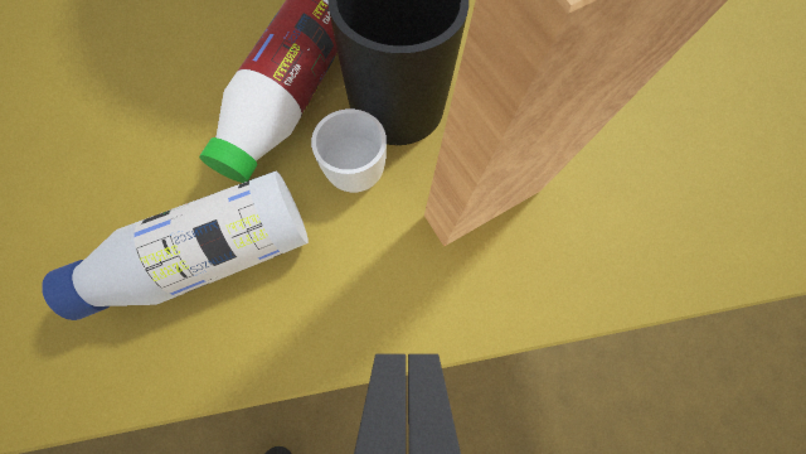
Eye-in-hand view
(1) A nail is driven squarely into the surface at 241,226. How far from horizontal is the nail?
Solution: 65 deg.
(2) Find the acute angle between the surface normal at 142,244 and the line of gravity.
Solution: 0 deg.
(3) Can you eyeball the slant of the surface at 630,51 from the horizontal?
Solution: 90 deg.
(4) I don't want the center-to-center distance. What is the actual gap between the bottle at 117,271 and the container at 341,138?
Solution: 24 millimeters.
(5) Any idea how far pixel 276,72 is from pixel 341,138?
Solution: 56 millimeters.
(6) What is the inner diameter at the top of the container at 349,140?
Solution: 41 millimeters.
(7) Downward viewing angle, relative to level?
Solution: 72 deg.
